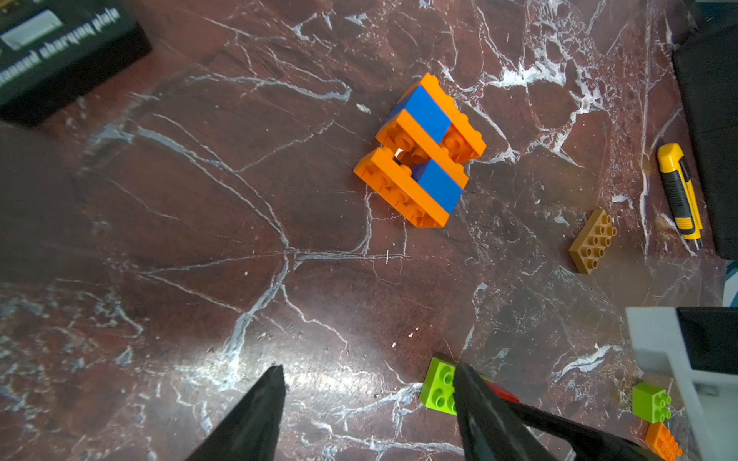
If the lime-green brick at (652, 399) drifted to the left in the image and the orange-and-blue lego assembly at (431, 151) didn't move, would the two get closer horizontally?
Yes.
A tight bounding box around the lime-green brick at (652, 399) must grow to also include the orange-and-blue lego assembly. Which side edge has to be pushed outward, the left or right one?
Left.
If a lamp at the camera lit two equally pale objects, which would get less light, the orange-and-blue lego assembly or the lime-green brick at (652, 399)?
The lime-green brick.
